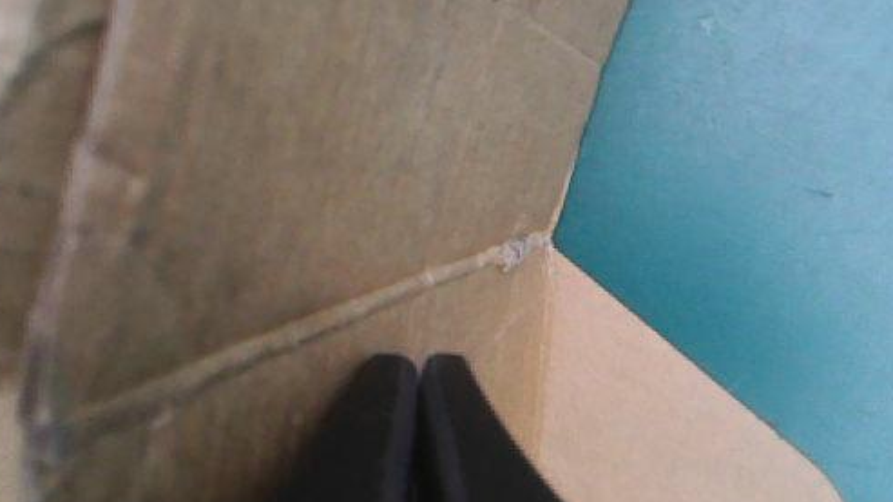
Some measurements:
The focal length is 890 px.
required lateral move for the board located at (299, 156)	left
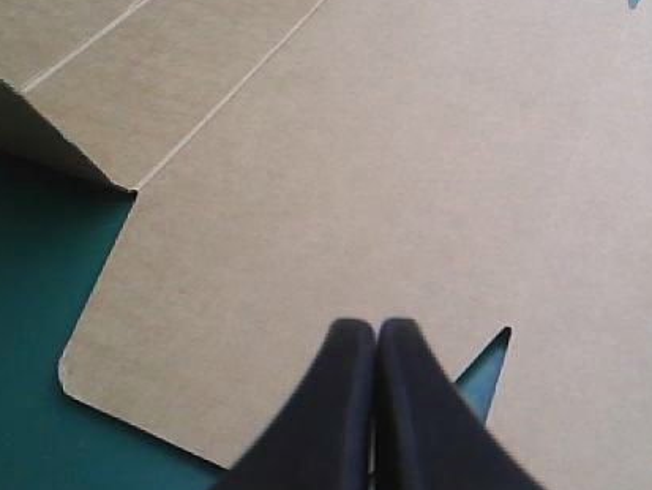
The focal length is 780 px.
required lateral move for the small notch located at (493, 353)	right
